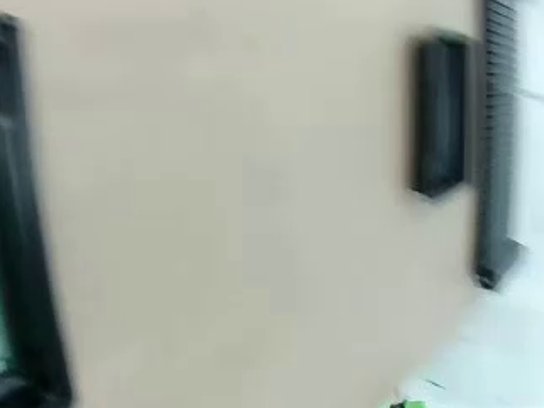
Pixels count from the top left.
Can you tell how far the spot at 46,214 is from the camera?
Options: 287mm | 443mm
287mm
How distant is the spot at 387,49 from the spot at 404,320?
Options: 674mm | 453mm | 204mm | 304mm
304mm
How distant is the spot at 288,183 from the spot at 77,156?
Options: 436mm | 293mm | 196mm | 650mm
196mm
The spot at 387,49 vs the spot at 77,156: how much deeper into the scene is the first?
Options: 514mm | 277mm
277mm
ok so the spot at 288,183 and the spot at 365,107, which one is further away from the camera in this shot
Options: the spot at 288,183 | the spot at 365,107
the spot at 365,107
